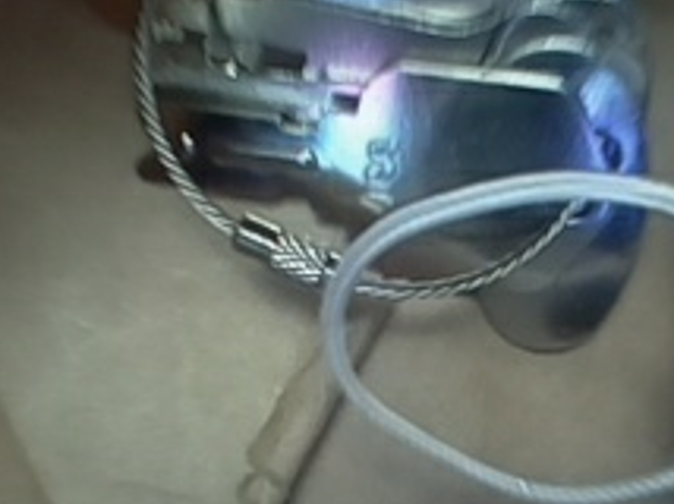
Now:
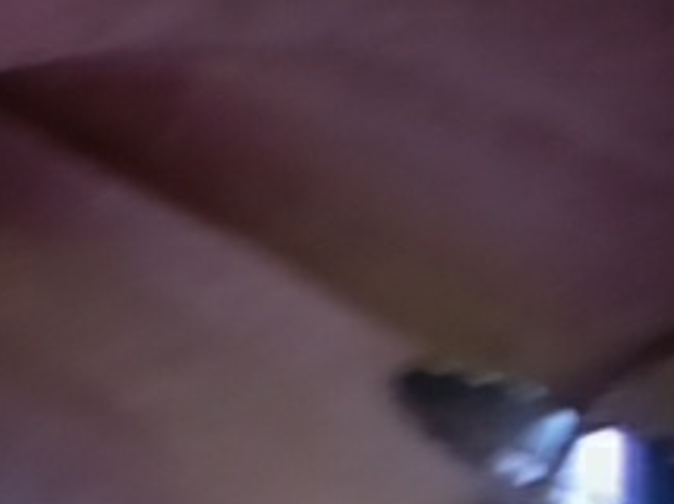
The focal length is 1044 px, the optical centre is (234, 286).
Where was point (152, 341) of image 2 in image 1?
out of view
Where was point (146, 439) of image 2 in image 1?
out of view
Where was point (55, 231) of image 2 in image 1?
out of view
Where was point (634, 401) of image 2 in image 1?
out of view
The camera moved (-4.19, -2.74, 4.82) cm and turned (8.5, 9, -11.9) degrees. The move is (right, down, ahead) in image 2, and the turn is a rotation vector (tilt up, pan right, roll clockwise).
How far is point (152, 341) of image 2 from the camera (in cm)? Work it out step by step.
Same point in image 1: out of view, so can't triangulate
Depth ~ 7.3 cm
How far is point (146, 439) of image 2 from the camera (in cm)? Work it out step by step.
Same point in image 1: out of view, so can't triangulate
Depth ~ 7.2 cm
